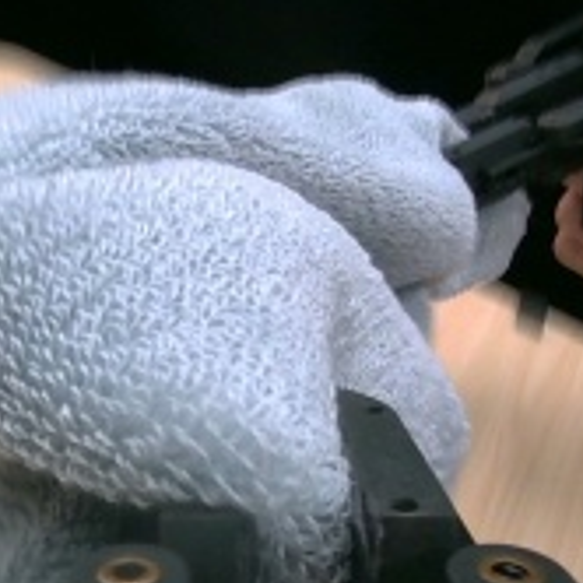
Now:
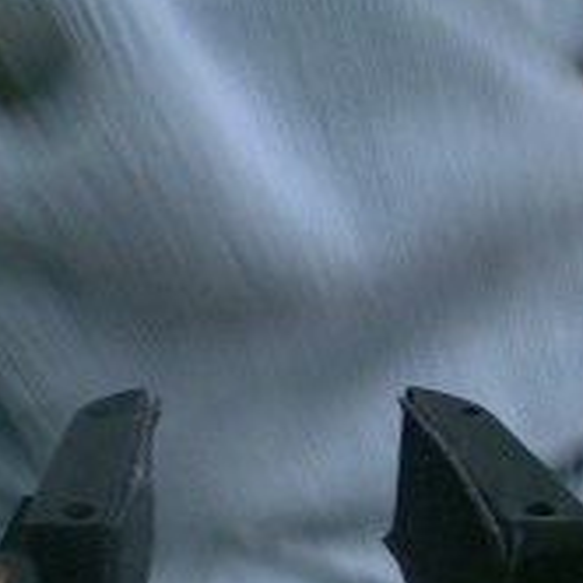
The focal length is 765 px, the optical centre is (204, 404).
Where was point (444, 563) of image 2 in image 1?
on the gripper
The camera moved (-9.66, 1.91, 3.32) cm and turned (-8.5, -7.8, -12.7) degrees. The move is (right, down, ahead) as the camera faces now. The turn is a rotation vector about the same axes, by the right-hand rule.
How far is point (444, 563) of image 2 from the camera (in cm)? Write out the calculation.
Match in image 1: it moves with the camera, so can't triangulate
Depth: about 8.3 cm
